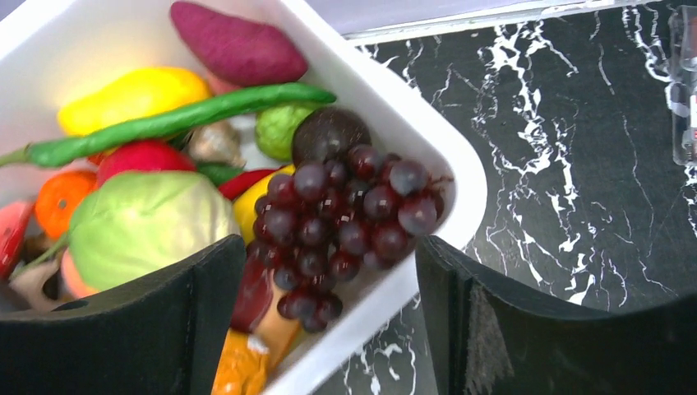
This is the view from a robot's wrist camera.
(1) Relative to the hand, does the green cabbage @ (155,216) fall on the left or right?
Solution: Left
(2) how far do I still have to push forward to be even with the green cabbage @ (155,216)
[cm] Roughly is fine. Don't use digits.
Solution: Four centimetres
